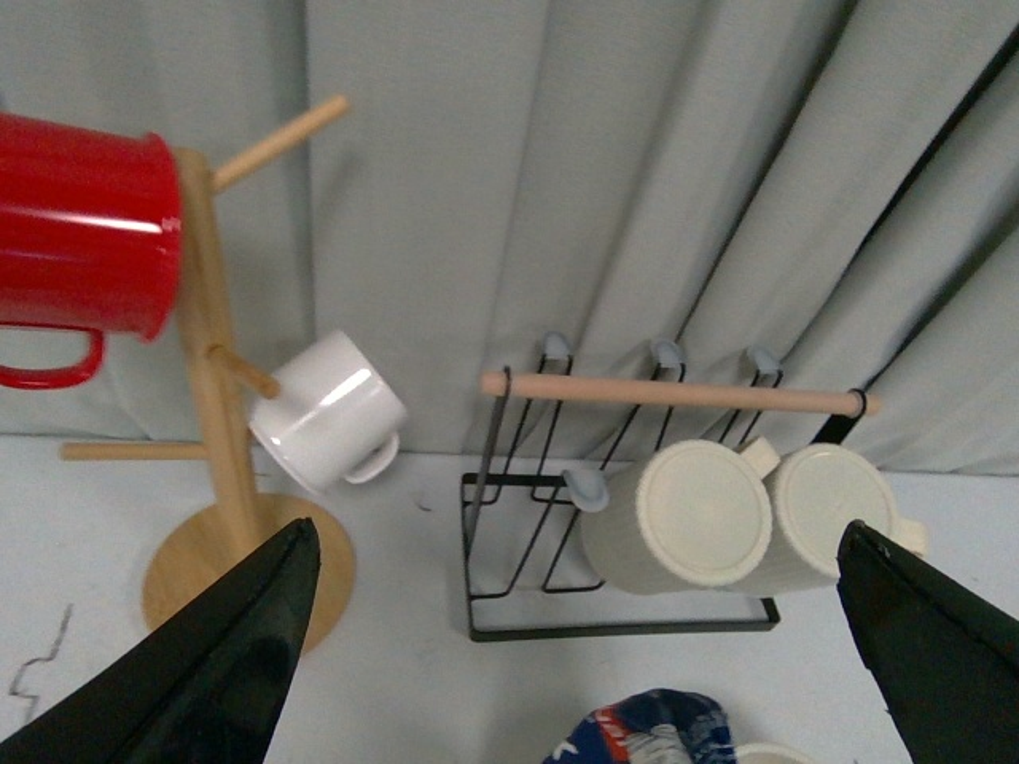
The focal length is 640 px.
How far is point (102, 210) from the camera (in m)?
0.192
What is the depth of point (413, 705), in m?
0.383
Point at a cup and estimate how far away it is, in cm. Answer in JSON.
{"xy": [330, 425], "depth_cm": 32.2}
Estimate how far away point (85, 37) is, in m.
0.248
